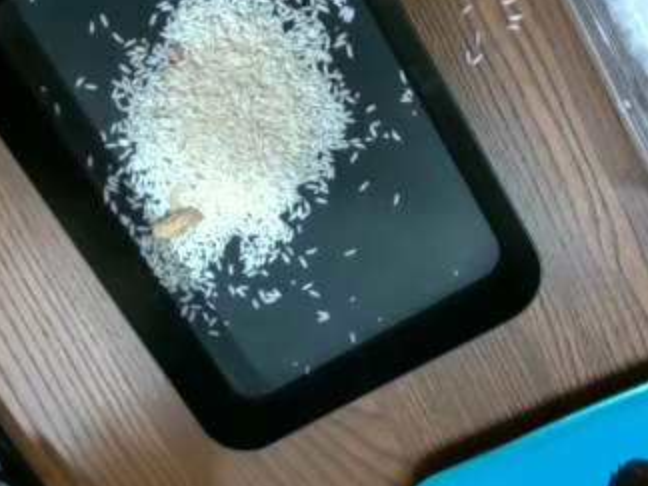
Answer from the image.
**What's the distance from my viewpoint to the spot at pixel x=487, y=365, in centimetres? Return JSON.**
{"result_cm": 36.1}

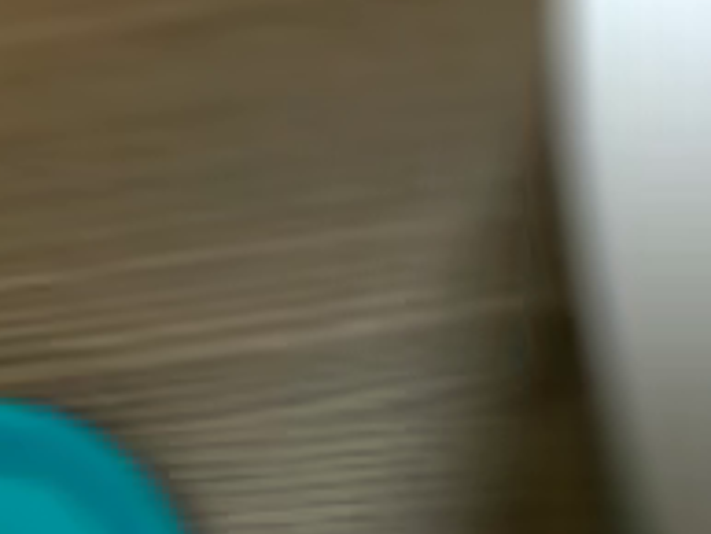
**What's the distance from my viewpoint to the spot at pixel x=292, y=215, in centimetres? Return JSON.**
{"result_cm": 27.2}

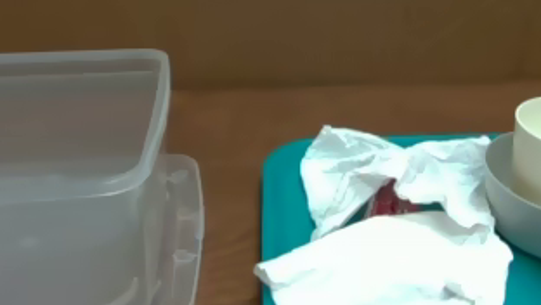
**What's the distance from my viewpoint to the red wrapper at x=391, y=201, in centimetres? Return JSON.**
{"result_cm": 38.7}

